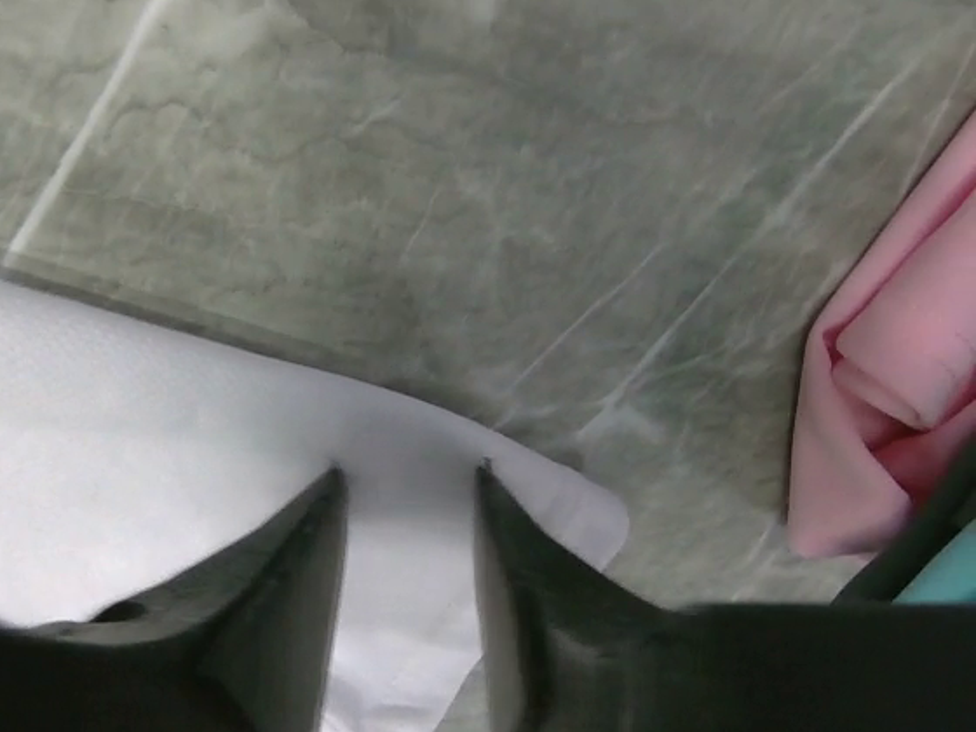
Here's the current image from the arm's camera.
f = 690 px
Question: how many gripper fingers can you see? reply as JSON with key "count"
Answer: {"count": 2}

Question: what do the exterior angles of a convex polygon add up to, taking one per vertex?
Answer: They always add up to 360 degrees.

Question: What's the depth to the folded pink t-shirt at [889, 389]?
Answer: 14.6 cm

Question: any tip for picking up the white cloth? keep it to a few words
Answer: Pinch an edge and lift gently

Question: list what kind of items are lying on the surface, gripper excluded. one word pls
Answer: Fabric

